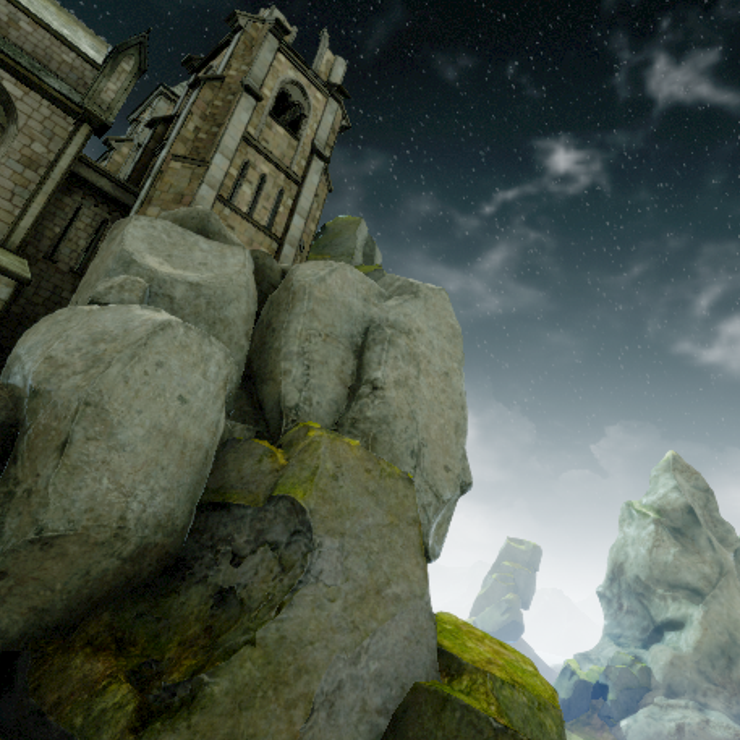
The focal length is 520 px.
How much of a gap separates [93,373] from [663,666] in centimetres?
5114

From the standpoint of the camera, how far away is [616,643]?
50.2 metres

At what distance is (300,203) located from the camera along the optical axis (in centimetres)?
2375

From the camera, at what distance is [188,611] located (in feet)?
35.2

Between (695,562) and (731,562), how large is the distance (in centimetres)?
333

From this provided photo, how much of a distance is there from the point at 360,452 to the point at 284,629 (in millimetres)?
4354

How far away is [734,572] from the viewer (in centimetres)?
4827

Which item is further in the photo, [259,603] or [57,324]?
[57,324]

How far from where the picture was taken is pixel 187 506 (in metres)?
11.5

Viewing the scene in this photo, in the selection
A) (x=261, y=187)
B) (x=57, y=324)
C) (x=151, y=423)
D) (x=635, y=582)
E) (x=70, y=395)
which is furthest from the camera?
(x=635, y=582)

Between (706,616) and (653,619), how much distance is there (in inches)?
223

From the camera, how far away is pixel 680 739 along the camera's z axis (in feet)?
123

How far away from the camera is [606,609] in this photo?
54.8m

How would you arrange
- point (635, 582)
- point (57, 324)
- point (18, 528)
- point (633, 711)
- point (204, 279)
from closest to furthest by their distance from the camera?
point (18, 528)
point (57, 324)
point (204, 279)
point (633, 711)
point (635, 582)

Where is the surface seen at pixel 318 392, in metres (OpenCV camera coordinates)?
(-1.57, 0.65, 16.49)

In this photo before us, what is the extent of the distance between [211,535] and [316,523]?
2380 mm

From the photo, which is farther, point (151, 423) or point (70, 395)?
point (151, 423)

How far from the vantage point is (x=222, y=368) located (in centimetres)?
1241

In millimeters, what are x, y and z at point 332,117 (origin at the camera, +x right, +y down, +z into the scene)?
(-1925, -13426, 26802)

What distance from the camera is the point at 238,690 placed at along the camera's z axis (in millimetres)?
9106

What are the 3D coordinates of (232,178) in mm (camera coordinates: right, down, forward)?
(-5742, -8119, 21854)

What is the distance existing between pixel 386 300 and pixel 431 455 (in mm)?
6217

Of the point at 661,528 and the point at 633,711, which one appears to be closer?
the point at 633,711
